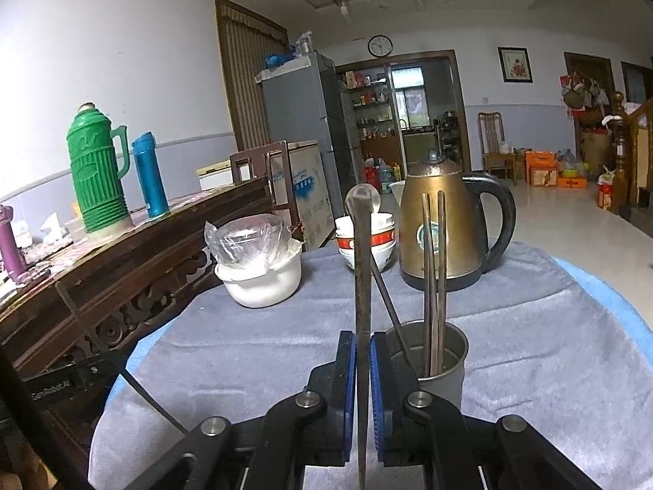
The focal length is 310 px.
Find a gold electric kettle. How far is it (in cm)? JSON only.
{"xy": [471, 255], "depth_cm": 49.3}
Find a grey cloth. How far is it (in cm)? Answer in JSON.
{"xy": [551, 358], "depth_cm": 31.3}
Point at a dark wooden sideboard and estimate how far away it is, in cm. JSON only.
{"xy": [137, 281], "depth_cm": 49.7}
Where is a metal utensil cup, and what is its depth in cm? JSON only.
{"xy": [446, 385], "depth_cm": 22.5}
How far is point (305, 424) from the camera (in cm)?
7.4
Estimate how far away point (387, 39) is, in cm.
362.9
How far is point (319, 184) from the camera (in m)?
2.563
